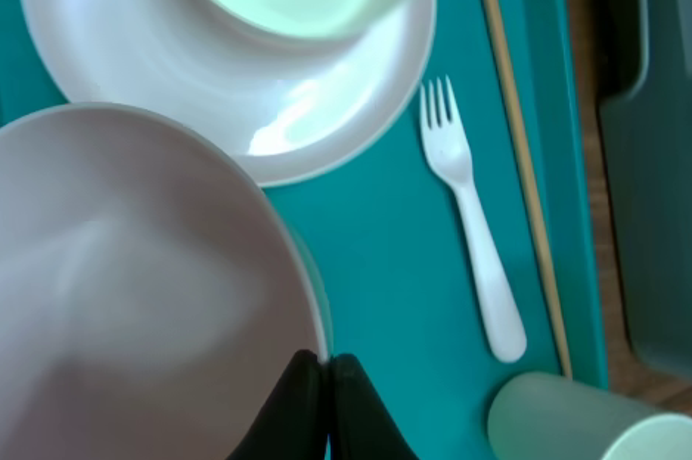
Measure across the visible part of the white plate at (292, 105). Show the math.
True size ≈ 17.2 cm
Edge pixels: (33, 37), (411, 90)
Size in pixels = sqrt((411 - 33)^2 + (90 - 37)^2) = 382 px
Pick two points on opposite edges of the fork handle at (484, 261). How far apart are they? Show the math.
True size ≈ 10.2 cm
Edge pixels: (462, 188), (514, 362)
Size in pixels = sqrt((514 - 462)^2 + (362 - 188)^2) = 182 px
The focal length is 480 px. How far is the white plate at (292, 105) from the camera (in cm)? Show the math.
Depth = focal length * true size / size in pixels = 480 * 17.2 / 382 = 21.6 cm
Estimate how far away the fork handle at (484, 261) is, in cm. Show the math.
Depth = focal length * true size / size in pixels = 480 * 10.2 / 182 = 26.9 cm
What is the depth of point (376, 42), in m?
0.241
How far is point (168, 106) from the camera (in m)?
0.227
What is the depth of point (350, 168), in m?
0.250
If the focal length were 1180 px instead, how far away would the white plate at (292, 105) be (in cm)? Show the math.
Depth = focal length * true size / size in pixels = 1180 * 17.2 / 382 = 53.1 cm
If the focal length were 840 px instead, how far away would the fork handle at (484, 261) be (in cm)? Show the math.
Depth = focal length * true size / size in pixels = 840 * 10.2 / 182 = 47.1 cm
